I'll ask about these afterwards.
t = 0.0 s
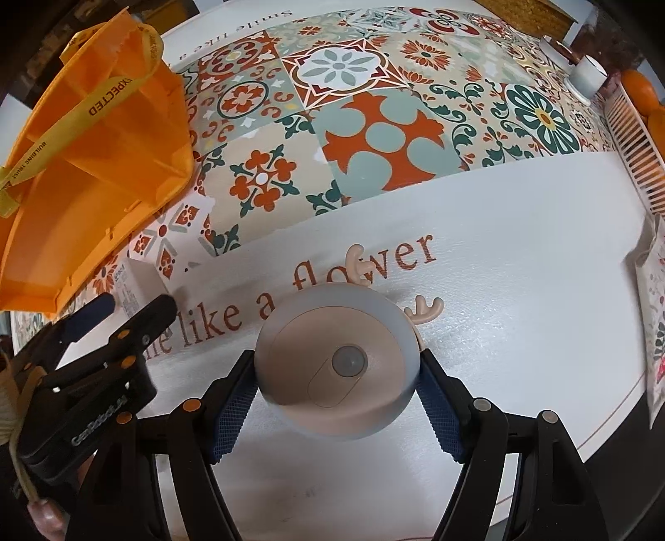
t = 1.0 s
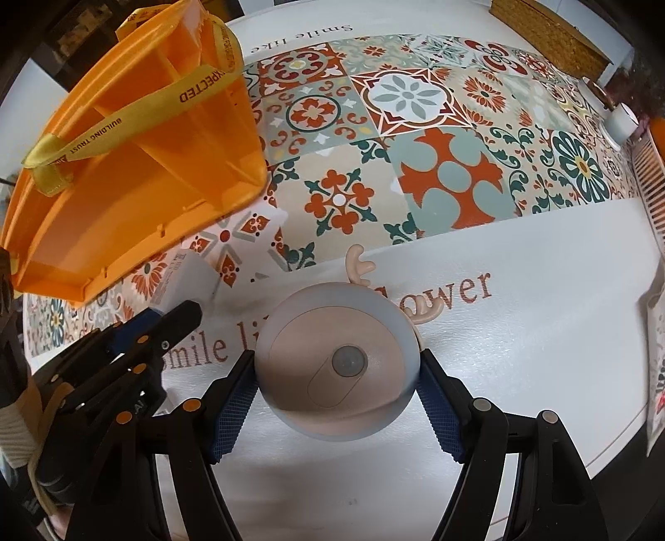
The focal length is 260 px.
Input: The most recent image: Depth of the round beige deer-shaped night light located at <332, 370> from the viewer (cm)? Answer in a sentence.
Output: From the lens, the round beige deer-shaped night light located at <332, 370> is about 9.0 cm away.
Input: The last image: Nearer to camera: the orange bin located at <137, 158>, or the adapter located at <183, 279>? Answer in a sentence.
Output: Of the orange bin located at <137, 158> and the adapter located at <183, 279>, the shallower in depth is the orange bin.
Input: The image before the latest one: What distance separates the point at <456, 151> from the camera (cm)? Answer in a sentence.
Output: The camera is separated from the point at <456, 151> by 15.4 cm.
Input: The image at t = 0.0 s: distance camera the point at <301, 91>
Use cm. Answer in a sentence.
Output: The camera is separated from the point at <301, 91> by 16.9 cm.
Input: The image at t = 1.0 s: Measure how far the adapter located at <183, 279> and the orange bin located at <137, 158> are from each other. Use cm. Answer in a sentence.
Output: The estimated distance from the orange bin located at <137, 158> to the adapter located at <183, 279> is 8.3 cm.
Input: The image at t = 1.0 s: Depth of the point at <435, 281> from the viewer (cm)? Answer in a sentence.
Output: As far as I can tell, the point at <435, 281> is 16.2 cm from the camera.
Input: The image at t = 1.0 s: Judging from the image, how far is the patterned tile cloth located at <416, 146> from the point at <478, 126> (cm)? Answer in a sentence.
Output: The Euclidean distance from the patterned tile cloth located at <416, 146> to the point at <478, 126> measures 7.6 cm.
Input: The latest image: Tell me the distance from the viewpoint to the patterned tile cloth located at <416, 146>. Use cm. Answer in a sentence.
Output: The range from the camera to the patterned tile cloth located at <416, 146> is 17.8 cm.
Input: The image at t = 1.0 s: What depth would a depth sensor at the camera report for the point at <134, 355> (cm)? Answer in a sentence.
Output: Looking through the camera, the point at <134, 355> is about 8.9 cm away.
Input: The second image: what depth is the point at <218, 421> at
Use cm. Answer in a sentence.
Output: Looking through the camera, the point at <218, 421> is about 6.6 cm away.
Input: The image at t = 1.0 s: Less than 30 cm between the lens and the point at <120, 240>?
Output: Yes.
